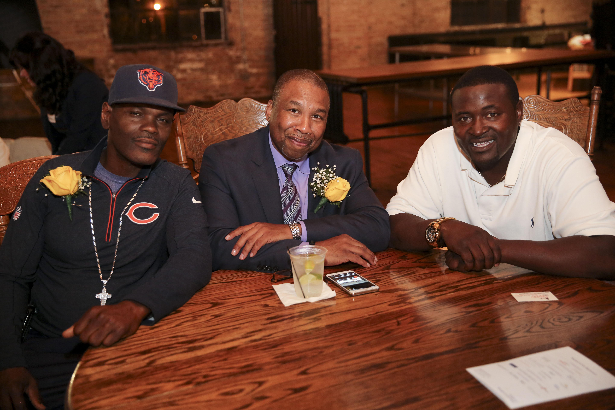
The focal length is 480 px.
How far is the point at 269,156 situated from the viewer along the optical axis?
6.86ft

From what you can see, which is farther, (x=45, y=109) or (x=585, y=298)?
(x=45, y=109)

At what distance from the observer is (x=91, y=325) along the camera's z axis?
124 centimetres

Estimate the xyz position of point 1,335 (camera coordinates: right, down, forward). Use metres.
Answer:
(-0.93, 0.40, 1.47)

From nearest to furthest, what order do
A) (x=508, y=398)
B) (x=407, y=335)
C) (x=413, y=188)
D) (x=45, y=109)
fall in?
(x=508, y=398), (x=407, y=335), (x=413, y=188), (x=45, y=109)

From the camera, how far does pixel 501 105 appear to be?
5.88 feet

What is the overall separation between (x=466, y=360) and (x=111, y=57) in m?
10.3

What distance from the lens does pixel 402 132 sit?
7523mm

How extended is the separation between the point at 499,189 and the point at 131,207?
1400mm

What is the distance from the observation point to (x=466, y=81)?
5.99ft

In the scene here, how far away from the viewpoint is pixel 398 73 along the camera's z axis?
16.6 feet

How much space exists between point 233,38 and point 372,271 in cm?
987

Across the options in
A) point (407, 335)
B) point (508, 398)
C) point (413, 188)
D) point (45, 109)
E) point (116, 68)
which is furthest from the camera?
point (116, 68)

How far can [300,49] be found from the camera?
10750 millimetres

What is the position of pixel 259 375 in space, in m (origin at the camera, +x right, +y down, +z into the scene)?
(-0.11, 0.38, 1.08)

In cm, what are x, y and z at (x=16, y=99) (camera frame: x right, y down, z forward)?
(-567, -206, 937)

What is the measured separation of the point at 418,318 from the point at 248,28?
10.3m

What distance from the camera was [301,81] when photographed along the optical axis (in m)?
2.04

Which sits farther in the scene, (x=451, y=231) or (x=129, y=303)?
(x=451, y=231)

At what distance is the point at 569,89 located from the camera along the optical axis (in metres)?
9.70

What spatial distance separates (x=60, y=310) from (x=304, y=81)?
1.29 meters

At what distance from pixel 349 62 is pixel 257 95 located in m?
2.45

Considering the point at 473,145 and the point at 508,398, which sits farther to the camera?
the point at 473,145
